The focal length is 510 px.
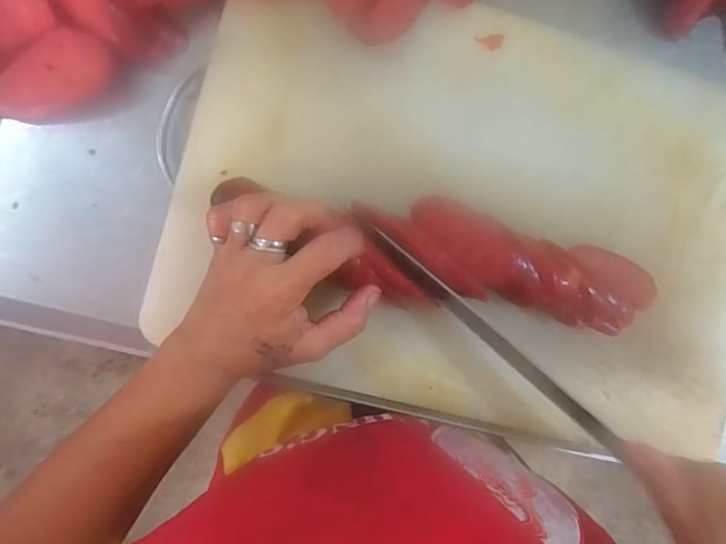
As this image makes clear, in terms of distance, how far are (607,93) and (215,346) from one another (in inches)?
13.24

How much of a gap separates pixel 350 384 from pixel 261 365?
0.074m

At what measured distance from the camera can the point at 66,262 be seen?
383 millimetres

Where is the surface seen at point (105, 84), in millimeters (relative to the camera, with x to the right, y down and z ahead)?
(-173, -127, 366)

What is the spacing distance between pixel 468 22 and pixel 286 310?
0.246m

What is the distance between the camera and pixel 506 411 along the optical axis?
36.8cm

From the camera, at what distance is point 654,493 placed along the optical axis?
297 mm

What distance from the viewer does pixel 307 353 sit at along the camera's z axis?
31.6cm

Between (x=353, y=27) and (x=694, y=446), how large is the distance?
402mm

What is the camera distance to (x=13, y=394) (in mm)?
1141

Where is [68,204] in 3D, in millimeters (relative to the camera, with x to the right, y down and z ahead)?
(-207, -47, 381)

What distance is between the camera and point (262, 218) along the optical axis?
0.951 feet

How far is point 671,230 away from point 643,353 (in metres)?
0.096

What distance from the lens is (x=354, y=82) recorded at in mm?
367

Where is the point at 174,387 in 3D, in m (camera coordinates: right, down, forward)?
(-0.111, 0.069, 0.311)

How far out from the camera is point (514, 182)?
370mm

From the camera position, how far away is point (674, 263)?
14.89 inches

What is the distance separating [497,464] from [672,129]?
288mm
